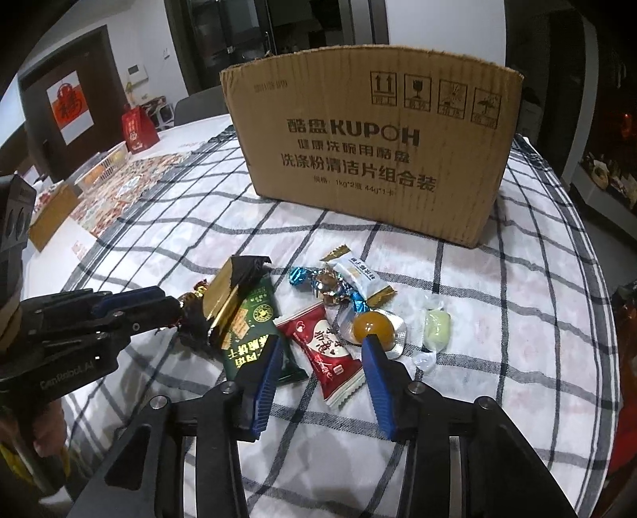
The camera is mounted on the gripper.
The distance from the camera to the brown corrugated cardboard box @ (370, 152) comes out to 16.0 centimetres.
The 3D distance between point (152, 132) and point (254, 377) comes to 99.0 centimetres.
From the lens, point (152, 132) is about 63.2 centimetres away.
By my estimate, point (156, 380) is 14.5 centimetres from the camera.
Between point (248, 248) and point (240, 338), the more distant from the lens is point (248, 248).
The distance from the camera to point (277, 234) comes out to 22.2 centimetres.
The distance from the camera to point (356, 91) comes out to 12.5 centimetres.
